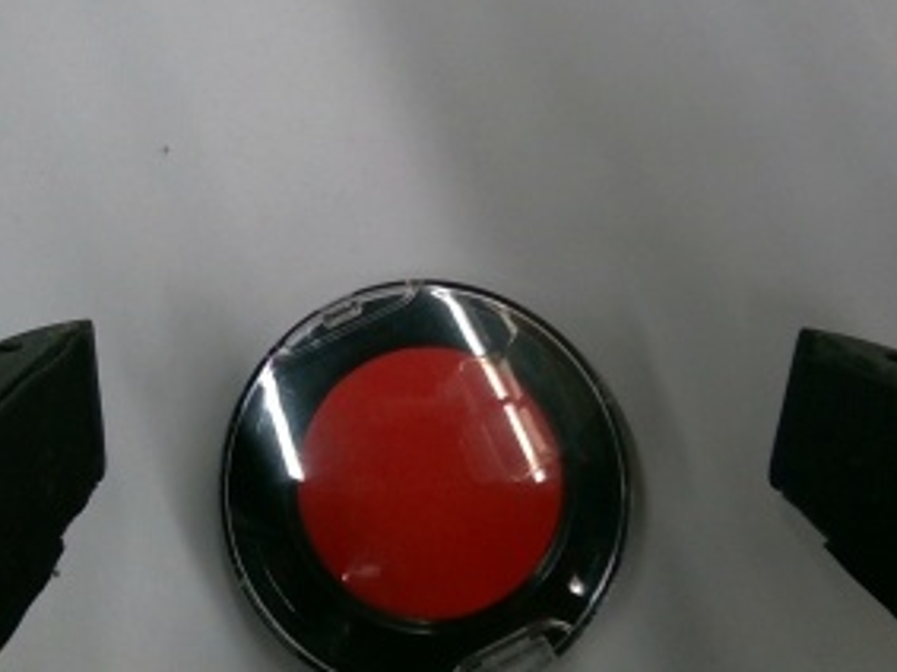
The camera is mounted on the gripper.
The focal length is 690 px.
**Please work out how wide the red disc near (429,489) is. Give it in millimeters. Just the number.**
40

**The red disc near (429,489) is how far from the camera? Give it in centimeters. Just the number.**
10.6

